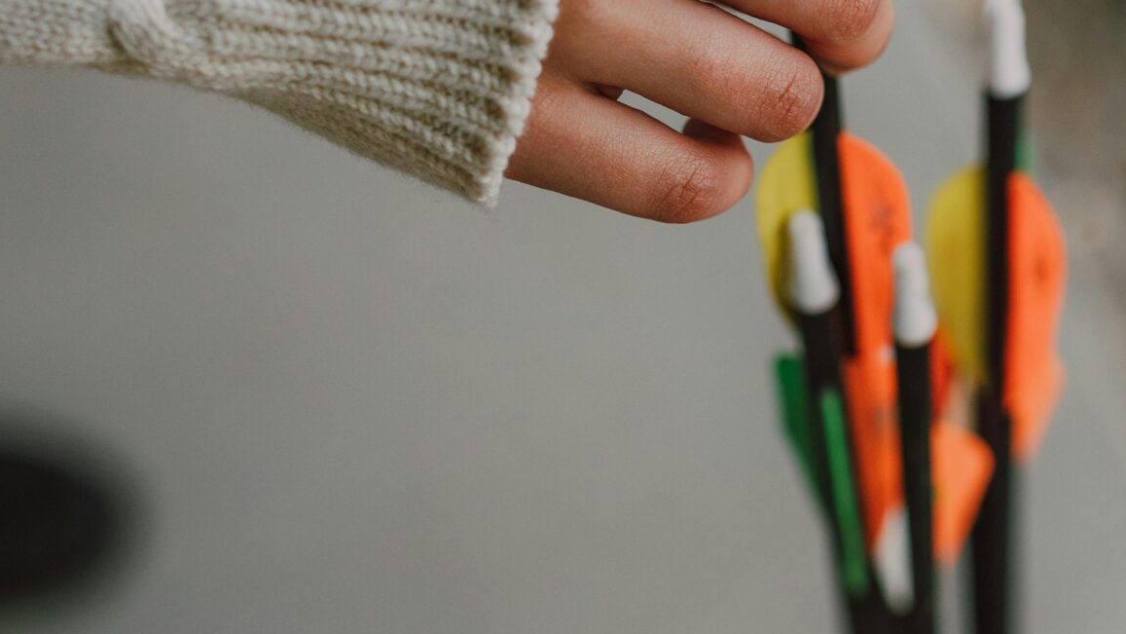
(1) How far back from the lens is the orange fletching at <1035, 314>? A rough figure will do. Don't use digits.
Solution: fifty-one centimetres
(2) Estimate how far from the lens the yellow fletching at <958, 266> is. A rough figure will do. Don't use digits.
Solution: fifty-one centimetres
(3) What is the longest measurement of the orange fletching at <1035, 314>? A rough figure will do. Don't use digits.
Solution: five centimetres
